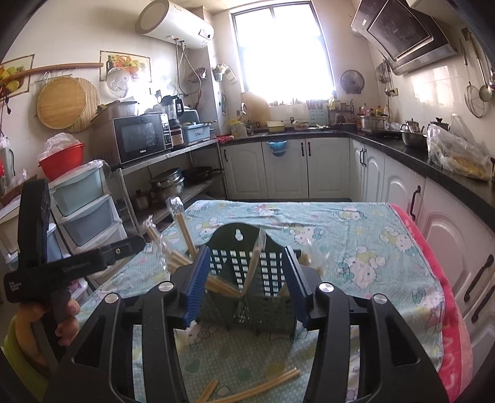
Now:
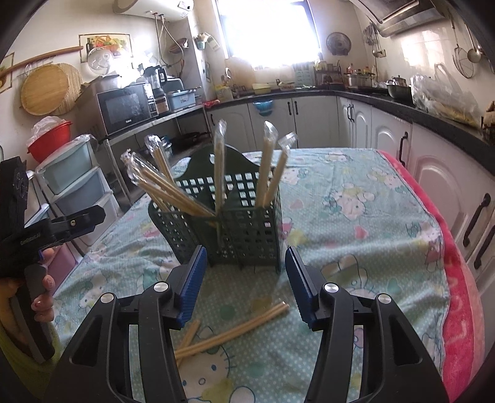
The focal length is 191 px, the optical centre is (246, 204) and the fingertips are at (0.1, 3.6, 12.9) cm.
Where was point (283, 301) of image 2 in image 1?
[295, 367]
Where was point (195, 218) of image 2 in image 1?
[218, 295]
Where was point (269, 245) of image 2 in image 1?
[287, 316]
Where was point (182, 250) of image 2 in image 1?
[199, 313]
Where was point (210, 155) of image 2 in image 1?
[236, 231]
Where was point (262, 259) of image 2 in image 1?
[278, 329]
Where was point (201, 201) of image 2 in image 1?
[224, 277]
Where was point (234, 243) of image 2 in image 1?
[253, 311]
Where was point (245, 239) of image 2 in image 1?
[264, 309]
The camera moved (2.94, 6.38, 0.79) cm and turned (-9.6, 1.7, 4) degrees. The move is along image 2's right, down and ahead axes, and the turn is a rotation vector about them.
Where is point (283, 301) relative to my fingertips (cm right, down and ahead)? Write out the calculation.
Same point in image 1: (295, 367)
Lens distortion: too large to triangulate
Depth ≈ 20.8 cm
Right of the camera ≈ 4.5 cm
Down from the camera ≈ 11.9 cm
From the fingertips = (right, down, depth) − fingertips = (4.5, 11.9, 20.8) − (0.1, 3.6, 12.9) = (4.4, 8.3, 7.9) cm
If I closed now, would that point be between the fingertips? no
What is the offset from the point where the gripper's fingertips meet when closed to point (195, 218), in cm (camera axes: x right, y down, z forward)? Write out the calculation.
Same point in image 1: (218, 295)
Lens distortion: too large to triangulate
Depth ≈ 23.3 cm
Right of the camera ≈ -6.4 cm
Down from the camera ≈ 1.8 cm
From the fingertips = (right, down, depth) − fingertips = (-6.4, 1.8, 23.3) − (0.1, 3.6, 12.9) = (-6.5, -1.8, 10.4) cm
If I closed now, would that point be between the fingertips? no
